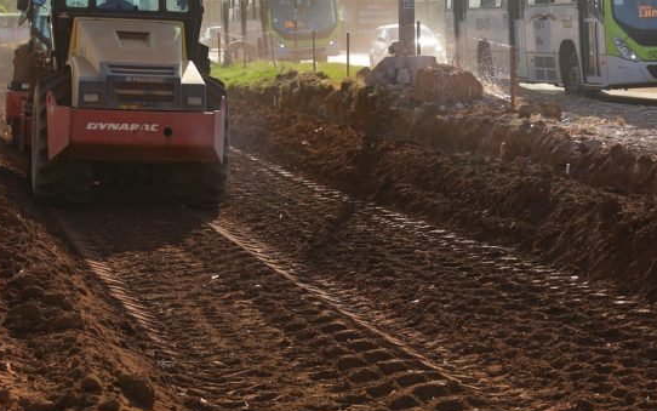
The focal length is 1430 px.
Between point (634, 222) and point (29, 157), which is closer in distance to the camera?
point (634, 222)

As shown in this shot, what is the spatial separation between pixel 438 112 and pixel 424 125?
0.70 metres

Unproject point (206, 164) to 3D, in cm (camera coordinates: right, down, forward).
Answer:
(-126, -43, 1523)

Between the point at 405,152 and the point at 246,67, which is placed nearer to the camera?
the point at 405,152

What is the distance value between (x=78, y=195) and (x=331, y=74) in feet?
57.4

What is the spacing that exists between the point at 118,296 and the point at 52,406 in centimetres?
348

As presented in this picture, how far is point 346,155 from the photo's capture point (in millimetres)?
18863

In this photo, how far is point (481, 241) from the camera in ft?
41.5

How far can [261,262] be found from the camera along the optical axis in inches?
474

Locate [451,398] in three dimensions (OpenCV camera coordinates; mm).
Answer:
(650, 1021, 7567)

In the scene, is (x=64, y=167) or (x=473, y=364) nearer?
(x=473, y=364)

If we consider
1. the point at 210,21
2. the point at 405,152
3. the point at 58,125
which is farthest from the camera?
the point at 210,21

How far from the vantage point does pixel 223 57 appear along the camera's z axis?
159ft

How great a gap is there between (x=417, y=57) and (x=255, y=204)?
9.58 meters

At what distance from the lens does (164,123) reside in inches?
570

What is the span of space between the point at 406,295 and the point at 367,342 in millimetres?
1514

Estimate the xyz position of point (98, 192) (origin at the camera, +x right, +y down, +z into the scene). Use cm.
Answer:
(-256, -15, 1643)

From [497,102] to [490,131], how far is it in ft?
12.4

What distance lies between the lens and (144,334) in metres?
9.62

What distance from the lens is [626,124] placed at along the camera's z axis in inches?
753

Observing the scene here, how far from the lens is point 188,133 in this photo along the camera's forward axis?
14543 millimetres

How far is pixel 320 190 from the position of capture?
16.4 m

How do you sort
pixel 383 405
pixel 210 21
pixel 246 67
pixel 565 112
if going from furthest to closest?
1. pixel 210 21
2. pixel 246 67
3. pixel 565 112
4. pixel 383 405
